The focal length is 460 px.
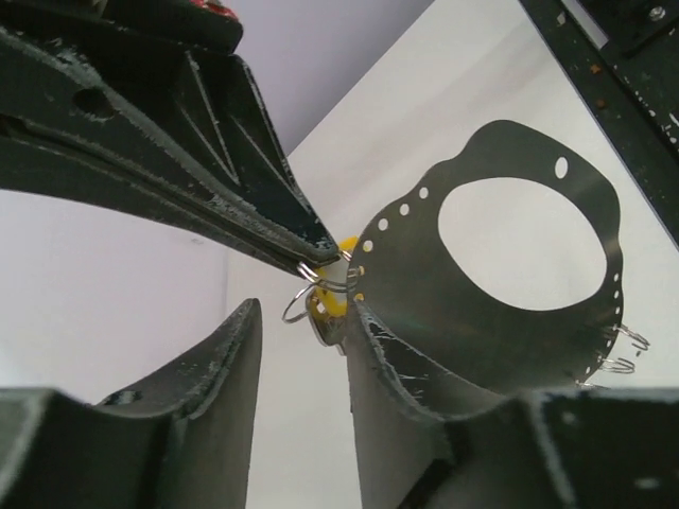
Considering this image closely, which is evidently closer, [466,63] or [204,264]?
[466,63]

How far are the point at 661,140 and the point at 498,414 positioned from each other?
1.441 feet

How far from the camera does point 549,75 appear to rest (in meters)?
0.492

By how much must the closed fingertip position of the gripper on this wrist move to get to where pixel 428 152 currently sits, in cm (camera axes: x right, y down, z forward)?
(12.5, -15.1, 45.0)

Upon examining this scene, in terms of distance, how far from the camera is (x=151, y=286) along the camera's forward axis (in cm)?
83.4

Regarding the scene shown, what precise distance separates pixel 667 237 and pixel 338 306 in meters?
0.324

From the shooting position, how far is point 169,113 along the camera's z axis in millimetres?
139

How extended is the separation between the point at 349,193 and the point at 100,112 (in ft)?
1.974

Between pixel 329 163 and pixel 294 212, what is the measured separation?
2.143 ft

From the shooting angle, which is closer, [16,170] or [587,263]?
[16,170]

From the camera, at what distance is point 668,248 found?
353 millimetres

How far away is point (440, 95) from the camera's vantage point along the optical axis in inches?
24.28

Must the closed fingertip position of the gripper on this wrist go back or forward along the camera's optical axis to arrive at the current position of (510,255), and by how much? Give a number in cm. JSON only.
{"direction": "forward", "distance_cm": 30.4}

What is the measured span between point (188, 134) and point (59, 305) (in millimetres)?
704

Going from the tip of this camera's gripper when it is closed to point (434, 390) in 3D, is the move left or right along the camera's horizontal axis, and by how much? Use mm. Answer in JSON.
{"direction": "right", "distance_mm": 28}

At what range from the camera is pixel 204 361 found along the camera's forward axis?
9.2 centimetres

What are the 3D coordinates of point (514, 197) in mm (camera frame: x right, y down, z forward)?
(175, -57, 473)

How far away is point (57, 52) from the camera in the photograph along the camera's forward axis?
10.3 cm

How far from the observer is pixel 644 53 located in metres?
0.413

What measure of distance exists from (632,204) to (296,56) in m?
0.625

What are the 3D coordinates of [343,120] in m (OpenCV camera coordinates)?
(0.005, -0.234, 0.798)

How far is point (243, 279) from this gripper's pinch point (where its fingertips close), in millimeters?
766

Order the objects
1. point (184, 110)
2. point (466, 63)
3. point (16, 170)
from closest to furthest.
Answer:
point (16, 170) < point (184, 110) < point (466, 63)

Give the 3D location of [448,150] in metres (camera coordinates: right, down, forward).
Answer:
(0.132, -0.128, 0.570)

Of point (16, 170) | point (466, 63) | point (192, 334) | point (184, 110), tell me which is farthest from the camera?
point (192, 334)

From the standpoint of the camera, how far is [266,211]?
13.6 cm

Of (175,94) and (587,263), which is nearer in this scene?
(175,94)
